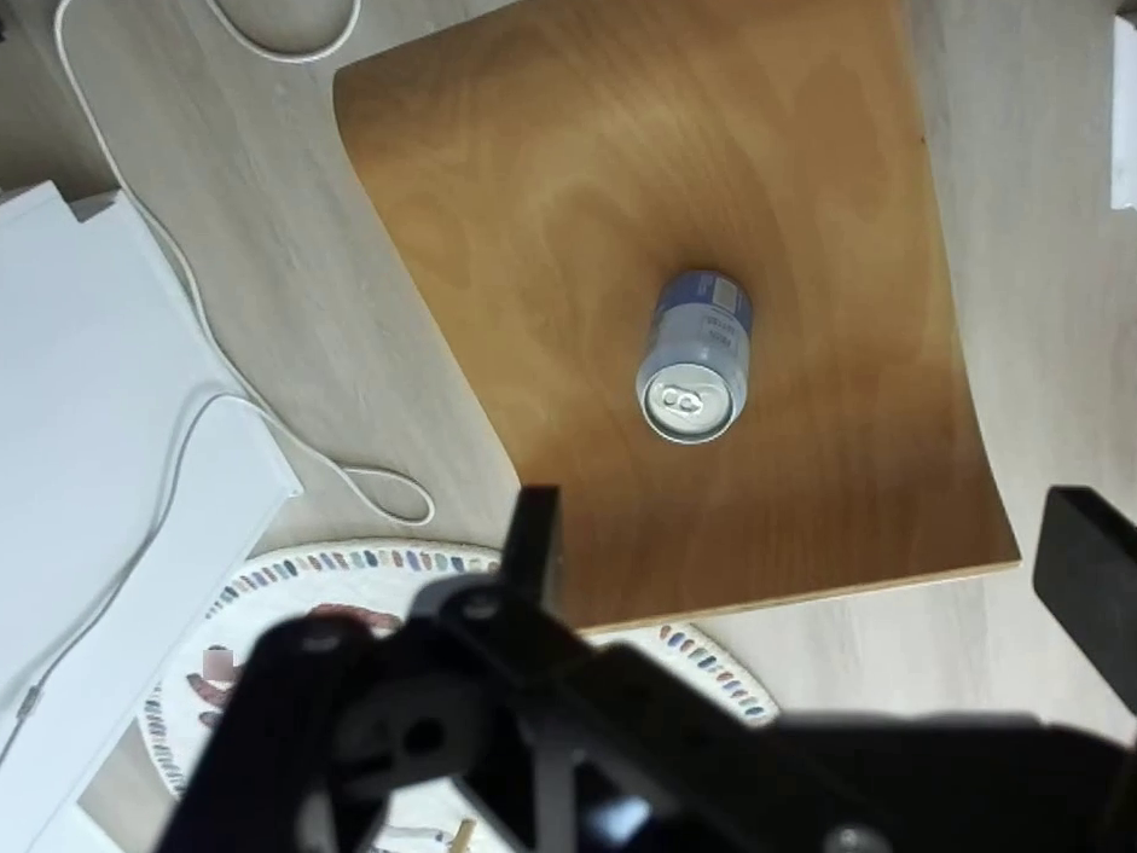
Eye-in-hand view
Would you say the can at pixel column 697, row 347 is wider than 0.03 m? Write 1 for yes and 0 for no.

1

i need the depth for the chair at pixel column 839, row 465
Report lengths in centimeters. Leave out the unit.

67.6

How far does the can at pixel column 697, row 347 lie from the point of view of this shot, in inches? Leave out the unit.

21.2

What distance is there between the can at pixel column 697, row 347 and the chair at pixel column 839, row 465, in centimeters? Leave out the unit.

19.8

